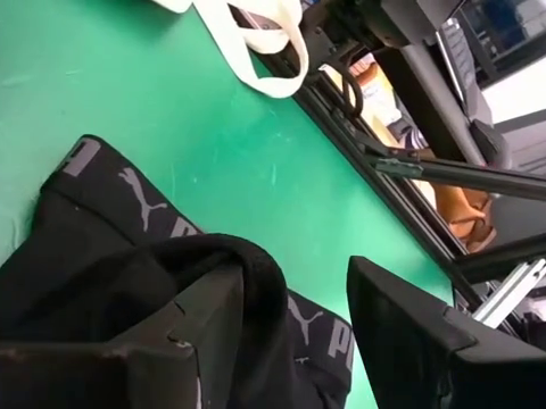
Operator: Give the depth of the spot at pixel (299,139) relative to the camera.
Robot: approximately 36.2 cm
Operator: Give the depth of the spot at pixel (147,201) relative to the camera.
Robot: approximately 20.1 cm
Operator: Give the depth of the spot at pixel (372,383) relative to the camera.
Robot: approximately 8.7 cm
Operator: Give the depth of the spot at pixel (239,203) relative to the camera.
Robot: approximately 26.4 cm
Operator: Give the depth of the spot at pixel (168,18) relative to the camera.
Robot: approximately 28.6 cm
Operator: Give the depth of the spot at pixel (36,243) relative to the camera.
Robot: approximately 15.4 cm
